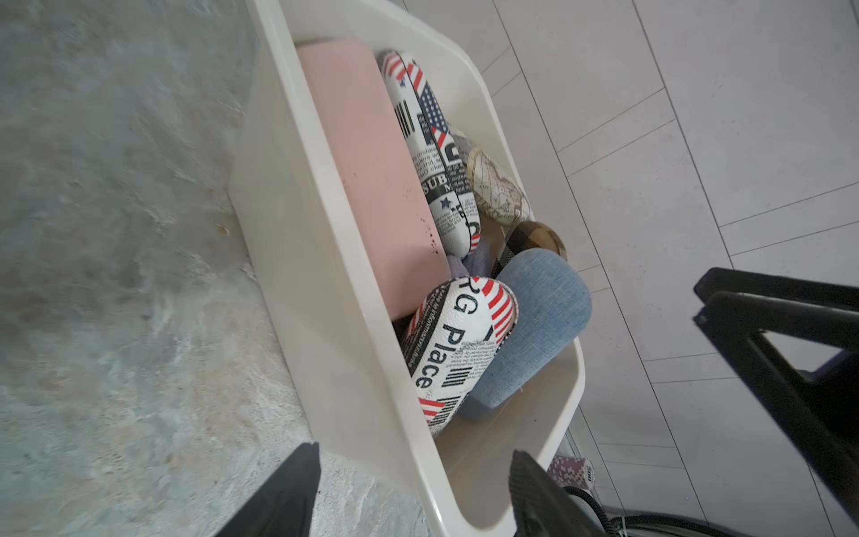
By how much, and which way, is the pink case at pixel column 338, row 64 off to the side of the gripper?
1.9 inches left.
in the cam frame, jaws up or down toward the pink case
Up.
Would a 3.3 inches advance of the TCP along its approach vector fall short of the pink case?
Yes.
